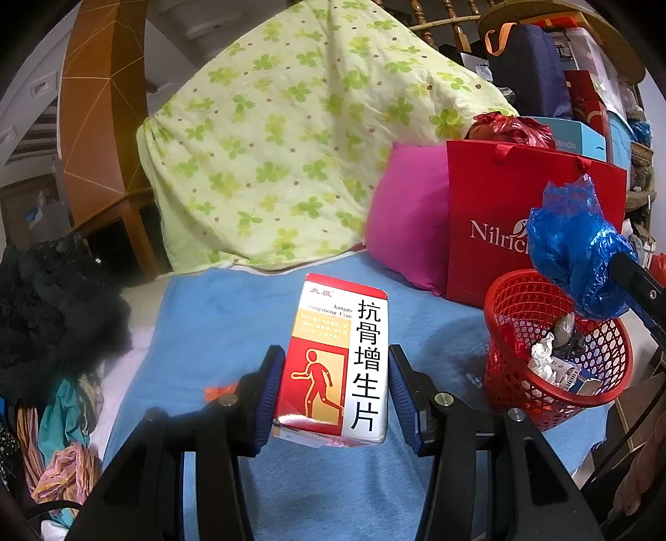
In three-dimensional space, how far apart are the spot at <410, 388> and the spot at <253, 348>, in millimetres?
Roughly 466 mm in a straight line.
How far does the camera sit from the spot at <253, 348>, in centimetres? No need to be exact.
50 cm from the camera.
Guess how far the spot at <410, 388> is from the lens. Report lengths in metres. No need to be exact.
0.08 m.
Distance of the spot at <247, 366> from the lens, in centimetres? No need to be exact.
Maybe 45 cm.
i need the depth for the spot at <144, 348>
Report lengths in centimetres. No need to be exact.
Estimated at 56 cm.
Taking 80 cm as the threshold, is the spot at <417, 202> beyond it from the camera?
No
